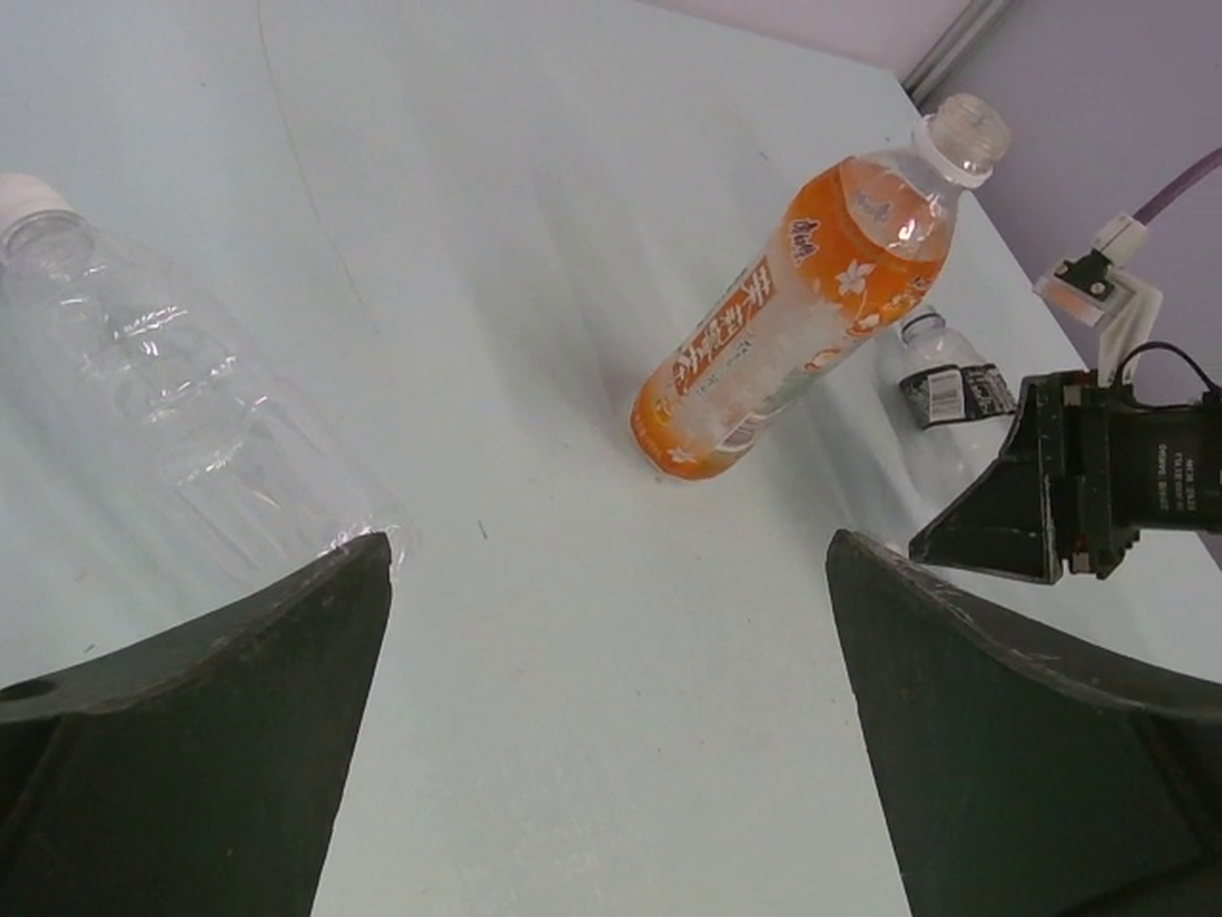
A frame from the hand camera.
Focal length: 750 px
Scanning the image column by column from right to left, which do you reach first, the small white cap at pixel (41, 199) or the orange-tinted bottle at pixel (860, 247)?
The orange-tinted bottle.
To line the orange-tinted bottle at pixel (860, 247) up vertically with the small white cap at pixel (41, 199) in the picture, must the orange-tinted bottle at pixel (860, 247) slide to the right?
No.
